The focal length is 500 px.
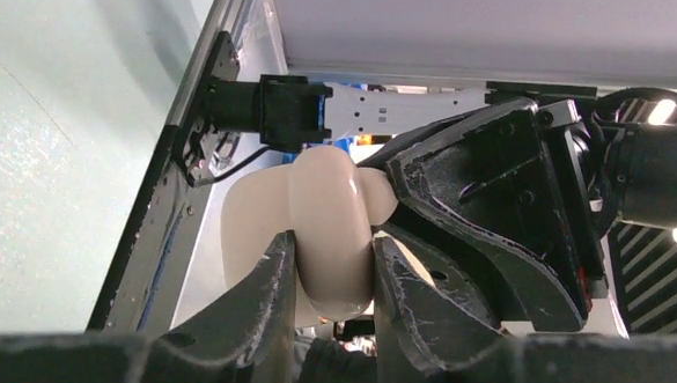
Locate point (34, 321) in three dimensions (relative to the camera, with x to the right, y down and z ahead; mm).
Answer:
(-217, 92, 358)

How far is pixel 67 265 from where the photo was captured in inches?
15.34

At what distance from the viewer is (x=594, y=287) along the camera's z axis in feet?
0.703

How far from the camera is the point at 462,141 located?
7.20 inches

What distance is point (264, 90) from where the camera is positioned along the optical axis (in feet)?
1.857

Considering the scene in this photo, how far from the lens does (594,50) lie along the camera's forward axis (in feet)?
2.801

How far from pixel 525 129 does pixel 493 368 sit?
17.3 centimetres

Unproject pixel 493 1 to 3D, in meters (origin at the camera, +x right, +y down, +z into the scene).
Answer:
(0.252, -0.309, 0.796)

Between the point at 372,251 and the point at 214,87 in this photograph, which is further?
the point at 214,87

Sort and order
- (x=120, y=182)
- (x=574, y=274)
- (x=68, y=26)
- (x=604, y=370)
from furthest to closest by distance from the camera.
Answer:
(x=120, y=182), (x=68, y=26), (x=574, y=274), (x=604, y=370)

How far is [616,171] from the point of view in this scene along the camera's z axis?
0.257 metres

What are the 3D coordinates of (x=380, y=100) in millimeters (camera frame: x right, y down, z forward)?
(48, -105, 569)

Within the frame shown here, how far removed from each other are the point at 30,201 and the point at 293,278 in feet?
1.002

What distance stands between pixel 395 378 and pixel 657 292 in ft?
13.055

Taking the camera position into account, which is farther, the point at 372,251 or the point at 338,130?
the point at 338,130

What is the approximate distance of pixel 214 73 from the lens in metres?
0.601

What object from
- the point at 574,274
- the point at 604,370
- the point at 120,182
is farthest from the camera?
the point at 120,182

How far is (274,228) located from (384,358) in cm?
6.1

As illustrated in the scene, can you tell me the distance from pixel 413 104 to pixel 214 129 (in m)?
0.240

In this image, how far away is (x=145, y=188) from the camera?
1.642ft

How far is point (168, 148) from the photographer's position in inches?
20.73

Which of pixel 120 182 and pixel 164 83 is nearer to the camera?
pixel 120 182

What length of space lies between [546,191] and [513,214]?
0.016 metres
